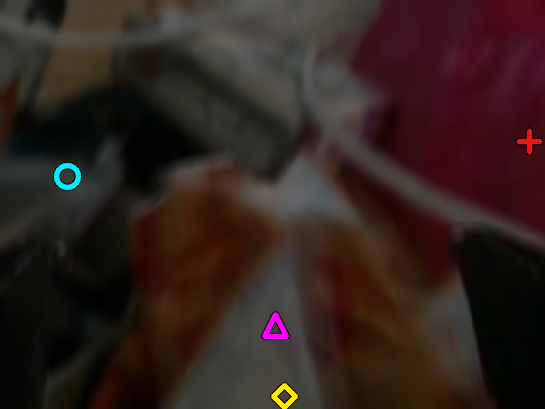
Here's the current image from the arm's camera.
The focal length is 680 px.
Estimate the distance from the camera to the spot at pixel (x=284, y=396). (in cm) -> 11.2
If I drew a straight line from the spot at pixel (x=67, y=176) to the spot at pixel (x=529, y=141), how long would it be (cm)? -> 12.5
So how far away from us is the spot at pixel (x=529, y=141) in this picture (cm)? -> 17.6
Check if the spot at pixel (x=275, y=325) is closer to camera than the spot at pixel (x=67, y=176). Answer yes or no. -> yes
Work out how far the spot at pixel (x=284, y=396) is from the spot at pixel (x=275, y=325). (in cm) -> 1.1
